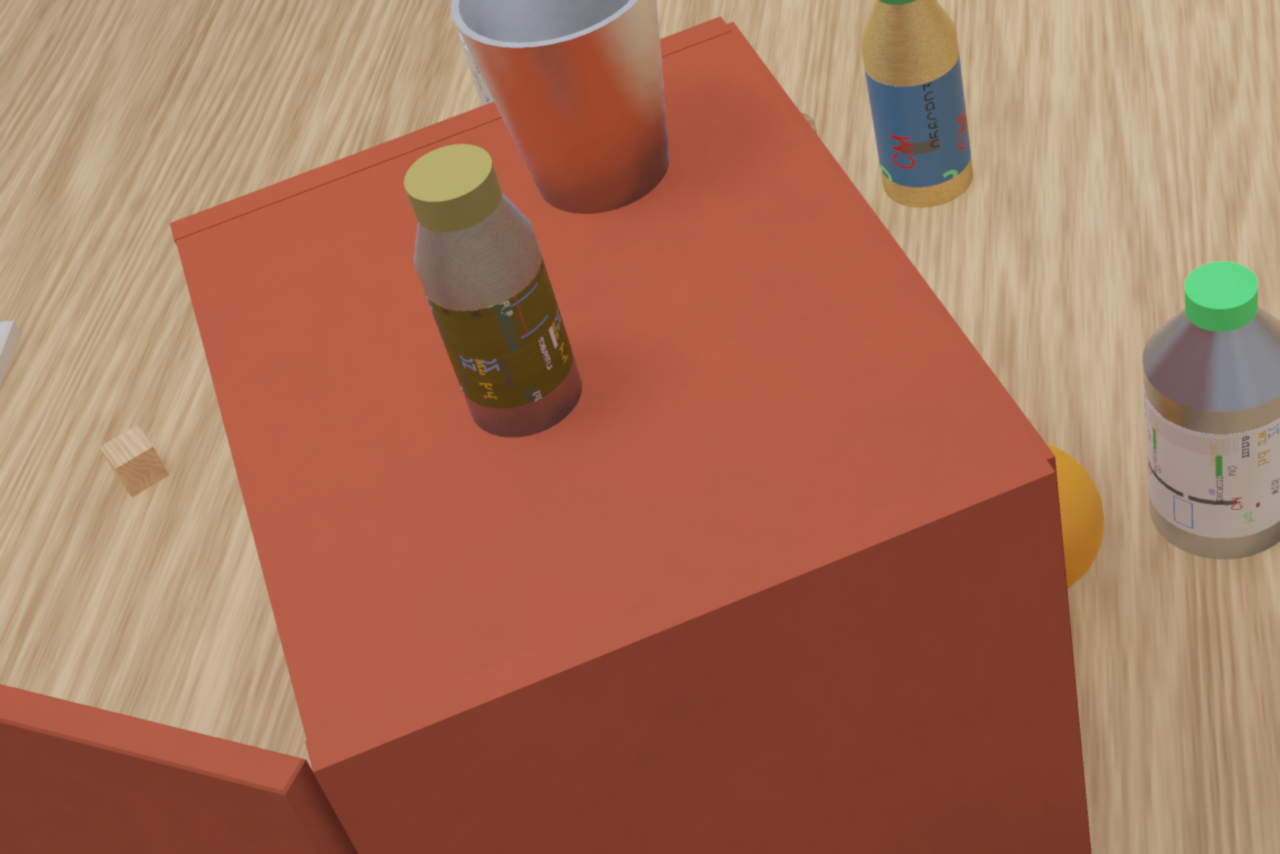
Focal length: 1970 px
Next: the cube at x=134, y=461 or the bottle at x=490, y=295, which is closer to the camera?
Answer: the bottle
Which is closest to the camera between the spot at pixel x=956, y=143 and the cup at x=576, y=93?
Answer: the cup at x=576, y=93
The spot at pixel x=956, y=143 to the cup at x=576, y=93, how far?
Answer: ~0.416 meters
